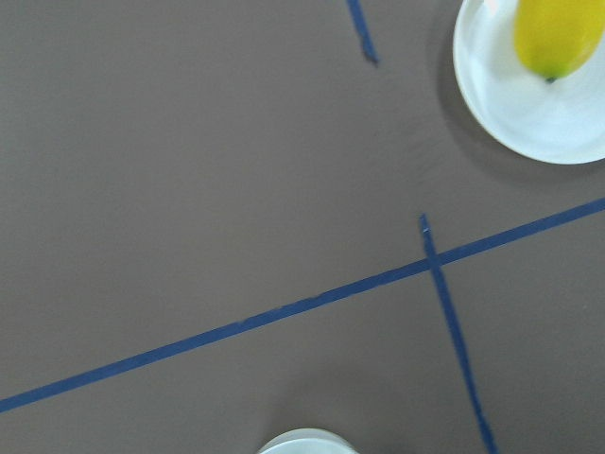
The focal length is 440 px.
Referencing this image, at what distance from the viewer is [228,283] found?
35.7 centimetres

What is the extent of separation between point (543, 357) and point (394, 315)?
0.419 feet

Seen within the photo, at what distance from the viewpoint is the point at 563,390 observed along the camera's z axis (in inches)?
14.19

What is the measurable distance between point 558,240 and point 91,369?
39.5 centimetres

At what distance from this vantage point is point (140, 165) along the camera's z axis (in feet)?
1.171

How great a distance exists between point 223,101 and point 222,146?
3.6 centimetres

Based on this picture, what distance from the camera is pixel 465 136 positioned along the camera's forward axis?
361 millimetres

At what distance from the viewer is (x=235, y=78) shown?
359 mm

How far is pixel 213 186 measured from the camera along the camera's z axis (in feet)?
1.176

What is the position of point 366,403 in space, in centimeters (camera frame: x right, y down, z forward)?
(5.1, 14.1, 35.6)

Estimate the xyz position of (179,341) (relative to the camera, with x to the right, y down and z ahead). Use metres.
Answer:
(-0.100, 0.091, 0.356)

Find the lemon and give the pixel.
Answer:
(558,36)

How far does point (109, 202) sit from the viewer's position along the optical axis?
1.171 ft

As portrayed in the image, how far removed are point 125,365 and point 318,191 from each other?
0.211 meters

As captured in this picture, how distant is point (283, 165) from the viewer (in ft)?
1.178
